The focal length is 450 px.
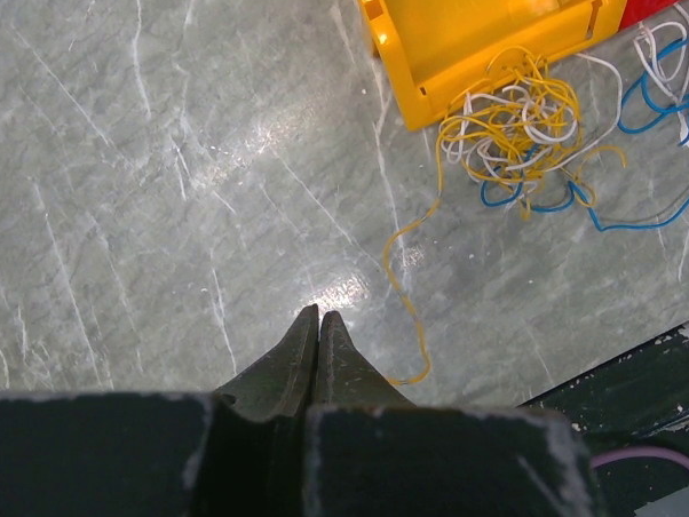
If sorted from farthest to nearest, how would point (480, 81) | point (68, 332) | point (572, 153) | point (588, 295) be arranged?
point (68, 332)
point (588, 295)
point (572, 153)
point (480, 81)

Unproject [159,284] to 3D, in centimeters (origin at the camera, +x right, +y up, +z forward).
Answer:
(-12.9, -1.8, 31.1)

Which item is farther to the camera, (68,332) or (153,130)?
(68,332)

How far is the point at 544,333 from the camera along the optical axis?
30.9 cm

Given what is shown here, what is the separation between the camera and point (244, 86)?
0.912 ft

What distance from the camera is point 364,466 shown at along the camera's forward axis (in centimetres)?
3.1

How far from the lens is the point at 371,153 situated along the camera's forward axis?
28.5 centimetres

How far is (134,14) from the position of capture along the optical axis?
0.27 m

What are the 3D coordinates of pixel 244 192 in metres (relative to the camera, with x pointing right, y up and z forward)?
(-0.066, 0.043, 0.294)

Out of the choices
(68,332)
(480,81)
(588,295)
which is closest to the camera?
(480,81)

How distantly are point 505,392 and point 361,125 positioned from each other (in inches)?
8.39

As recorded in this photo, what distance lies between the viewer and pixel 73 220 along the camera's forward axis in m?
0.30

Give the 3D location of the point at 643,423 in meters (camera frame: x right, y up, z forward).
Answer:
(0.217, -0.120, 0.320)

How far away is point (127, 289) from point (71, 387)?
95 millimetres

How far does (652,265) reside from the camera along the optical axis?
11.61 inches

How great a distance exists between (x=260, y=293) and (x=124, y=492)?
28.4cm

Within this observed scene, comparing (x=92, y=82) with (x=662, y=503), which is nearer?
(x=92, y=82)

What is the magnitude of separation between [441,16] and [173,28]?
161mm

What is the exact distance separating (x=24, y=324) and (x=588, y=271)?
0.40 metres

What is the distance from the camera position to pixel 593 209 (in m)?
0.29

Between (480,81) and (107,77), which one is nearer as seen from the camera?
(480,81)

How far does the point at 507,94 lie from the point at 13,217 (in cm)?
33.2

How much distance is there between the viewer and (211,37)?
0.891 ft
